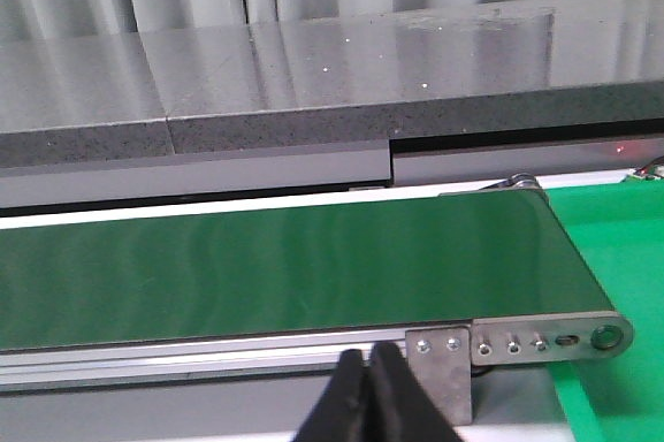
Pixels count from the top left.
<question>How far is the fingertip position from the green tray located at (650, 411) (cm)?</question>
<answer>26.1 centimeters.</answer>
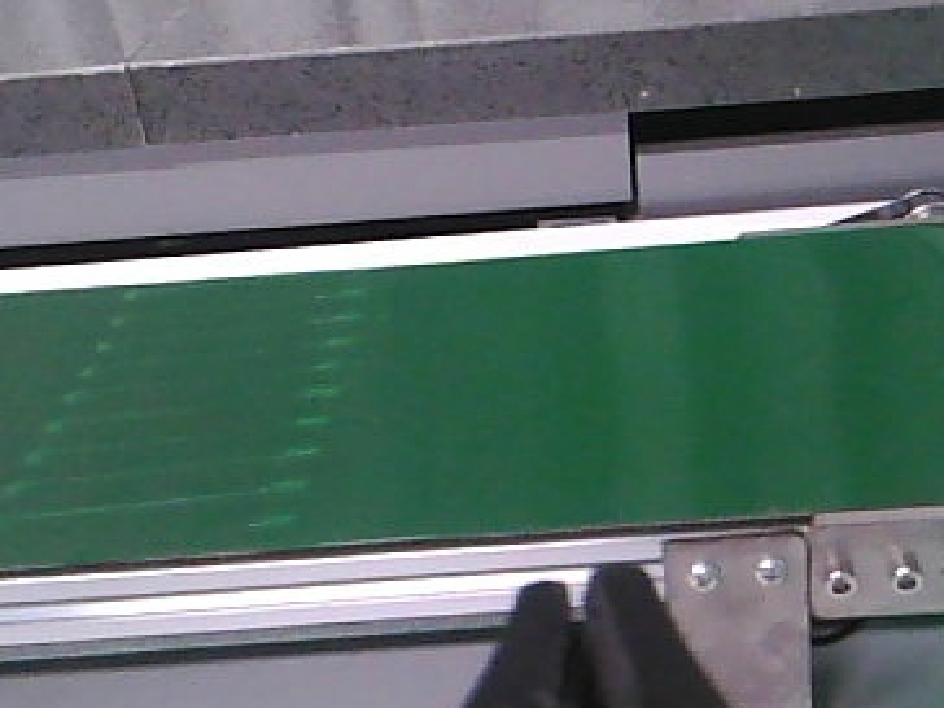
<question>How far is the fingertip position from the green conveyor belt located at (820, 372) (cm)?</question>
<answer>24.1 centimeters.</answer>
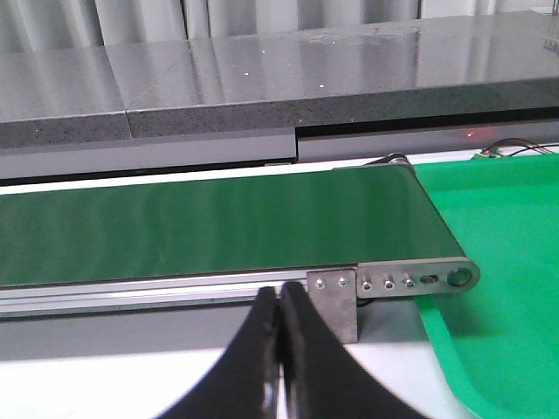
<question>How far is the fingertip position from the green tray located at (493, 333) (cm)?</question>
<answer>26.1 centimeters.</answer>
